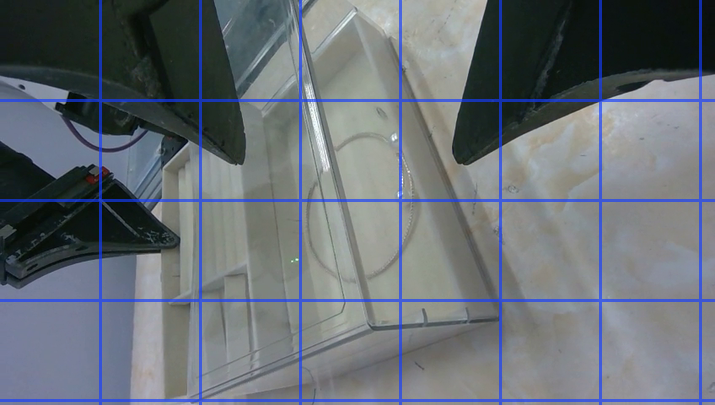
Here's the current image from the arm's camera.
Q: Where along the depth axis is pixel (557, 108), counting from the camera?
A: ~8.7 cm
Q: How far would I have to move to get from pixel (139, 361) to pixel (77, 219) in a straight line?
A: ~34.2 cm
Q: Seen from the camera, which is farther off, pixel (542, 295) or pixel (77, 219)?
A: pixel (77, 219)
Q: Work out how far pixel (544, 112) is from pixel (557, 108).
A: ~0.4 cm
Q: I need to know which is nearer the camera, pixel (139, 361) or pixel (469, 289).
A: pixel (469, 289)
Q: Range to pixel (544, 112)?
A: ~9.0 cm
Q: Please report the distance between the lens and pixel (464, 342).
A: ~20.0 cm
